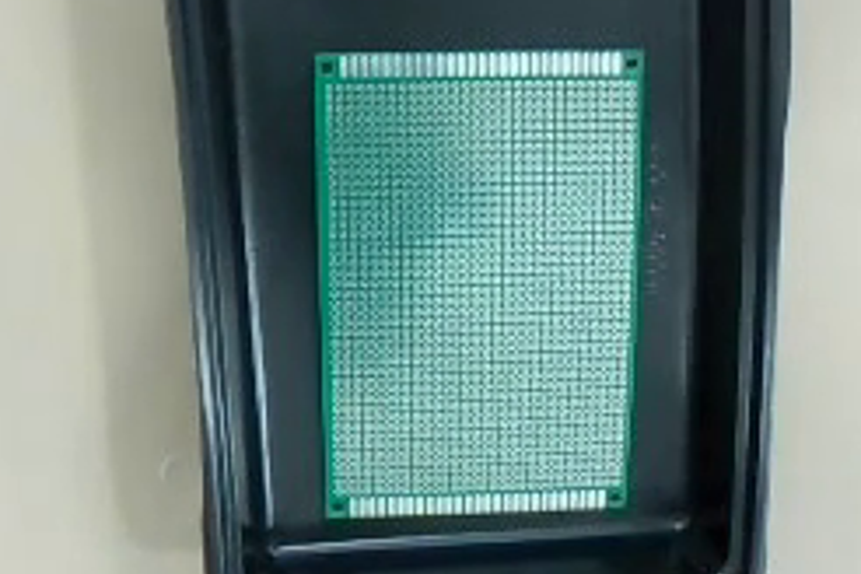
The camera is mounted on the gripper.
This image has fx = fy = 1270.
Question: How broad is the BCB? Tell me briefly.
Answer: Looks like 80 mm.

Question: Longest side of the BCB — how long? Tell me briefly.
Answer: 119 mm end to end.

